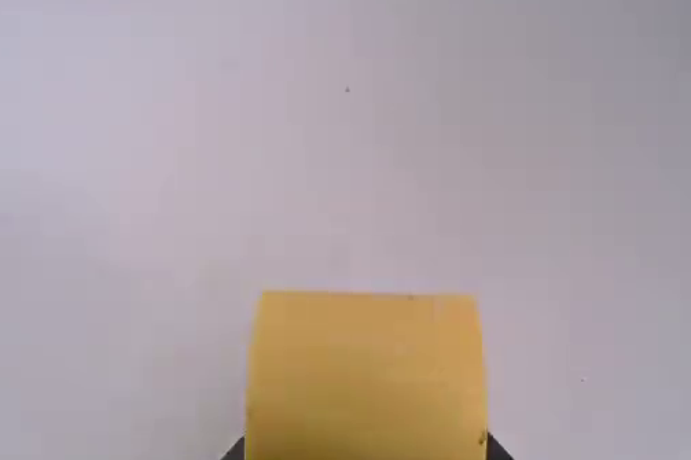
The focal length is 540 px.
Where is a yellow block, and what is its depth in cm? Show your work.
Pixel: (367, 407)
Opposite edges: (246, 439), (485, 439)
Apparent size = 485 - 246 = 239 px
Actual size ~ 3.1 cm
Depth = focal length * actual size / apparent size = 540 * 3.1 / 239 = 7.0 cm
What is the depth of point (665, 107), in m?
0.244
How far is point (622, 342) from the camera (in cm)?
22.1
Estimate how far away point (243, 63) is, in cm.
23.1
